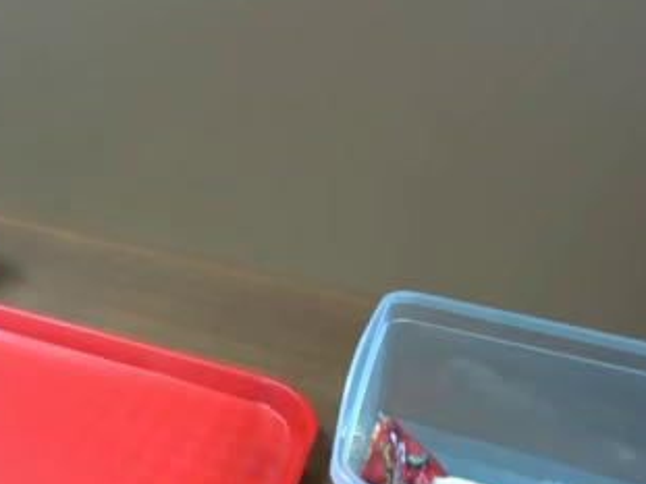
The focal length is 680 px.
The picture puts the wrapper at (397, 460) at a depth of 37.4 cm.
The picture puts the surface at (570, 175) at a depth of 55.2 cm.
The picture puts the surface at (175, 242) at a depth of 64.9 cm.
